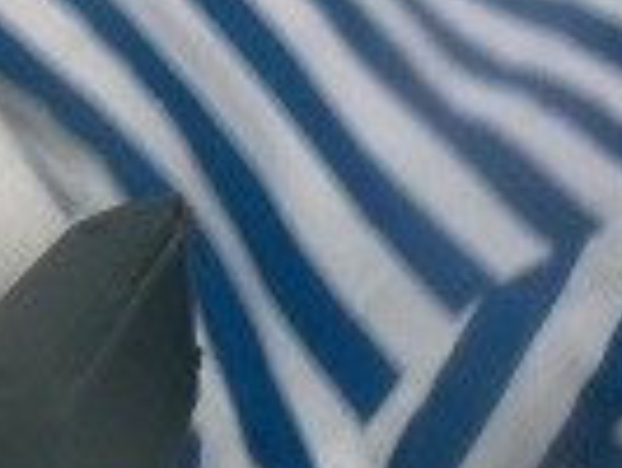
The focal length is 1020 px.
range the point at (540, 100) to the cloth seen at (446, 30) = 2.7 centimeters.
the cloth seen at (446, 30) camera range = 19.3 centimeters.
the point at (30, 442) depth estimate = 6.9 centimeters.
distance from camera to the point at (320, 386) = 14.7 centimeters.
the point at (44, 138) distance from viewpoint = 16.7 centimeters.
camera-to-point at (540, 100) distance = 17.8 centimeters.
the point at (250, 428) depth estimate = 14.5 centimeters.
